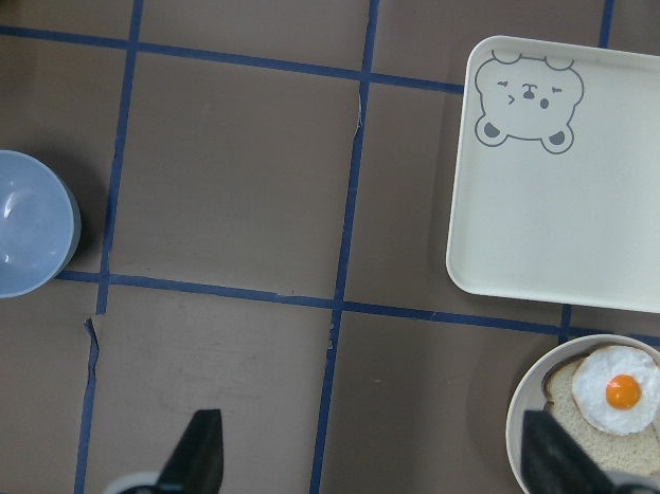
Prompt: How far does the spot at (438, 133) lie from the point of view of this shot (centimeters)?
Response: Approximately 50.9 centimeters

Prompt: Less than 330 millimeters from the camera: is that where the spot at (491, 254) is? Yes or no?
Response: No

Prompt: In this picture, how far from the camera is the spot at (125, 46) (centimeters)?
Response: Approximately 49.9 centimeters

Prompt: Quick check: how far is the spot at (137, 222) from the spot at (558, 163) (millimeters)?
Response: Approximately 441 millimeters

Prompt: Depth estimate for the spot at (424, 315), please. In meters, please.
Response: Approximately 0.511 meters

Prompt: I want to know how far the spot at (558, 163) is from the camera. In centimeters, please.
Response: Approximately 51.2 centimeters

